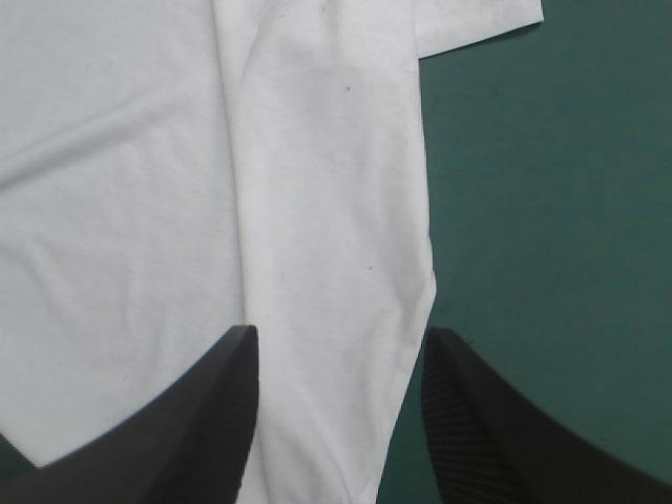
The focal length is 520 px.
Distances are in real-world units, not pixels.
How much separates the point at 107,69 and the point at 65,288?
0.469ft

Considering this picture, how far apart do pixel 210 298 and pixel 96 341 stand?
70mm

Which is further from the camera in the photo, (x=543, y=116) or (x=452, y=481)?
(x=543, y=116)

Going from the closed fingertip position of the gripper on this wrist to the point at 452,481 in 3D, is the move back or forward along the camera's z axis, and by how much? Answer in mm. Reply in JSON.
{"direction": "back", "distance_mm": 24}

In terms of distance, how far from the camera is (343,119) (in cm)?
31.5

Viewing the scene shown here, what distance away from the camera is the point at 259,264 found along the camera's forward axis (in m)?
0.312

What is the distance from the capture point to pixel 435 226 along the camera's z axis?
31.2cm

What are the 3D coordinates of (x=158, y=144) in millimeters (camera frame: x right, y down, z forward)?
(-112, -53, 330)

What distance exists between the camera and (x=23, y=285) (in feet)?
0.998

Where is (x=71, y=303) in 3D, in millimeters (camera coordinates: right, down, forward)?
(-154, 45, 307)

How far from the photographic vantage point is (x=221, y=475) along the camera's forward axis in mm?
91

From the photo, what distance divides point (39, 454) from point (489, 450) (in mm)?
308

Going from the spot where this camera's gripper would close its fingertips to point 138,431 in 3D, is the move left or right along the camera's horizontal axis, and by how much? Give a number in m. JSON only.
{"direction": "left", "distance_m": 0.030}

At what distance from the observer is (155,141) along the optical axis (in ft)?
1.084

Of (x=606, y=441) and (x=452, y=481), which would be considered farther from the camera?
(x=606, y=441)

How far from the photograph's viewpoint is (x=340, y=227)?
302 mm

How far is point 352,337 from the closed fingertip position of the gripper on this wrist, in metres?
0.174

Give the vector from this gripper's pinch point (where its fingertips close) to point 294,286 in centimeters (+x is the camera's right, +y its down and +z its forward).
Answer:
(-2.5, 0.2, 18.4)

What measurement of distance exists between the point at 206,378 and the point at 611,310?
0.274m

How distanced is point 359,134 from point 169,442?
256 mm

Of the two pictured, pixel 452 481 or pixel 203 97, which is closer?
pixel 452 481

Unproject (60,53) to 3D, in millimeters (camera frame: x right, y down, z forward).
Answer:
(-181, -115, 345)

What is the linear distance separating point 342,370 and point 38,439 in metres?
0.179

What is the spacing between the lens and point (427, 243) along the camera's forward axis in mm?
296

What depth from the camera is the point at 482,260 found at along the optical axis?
30.7cm
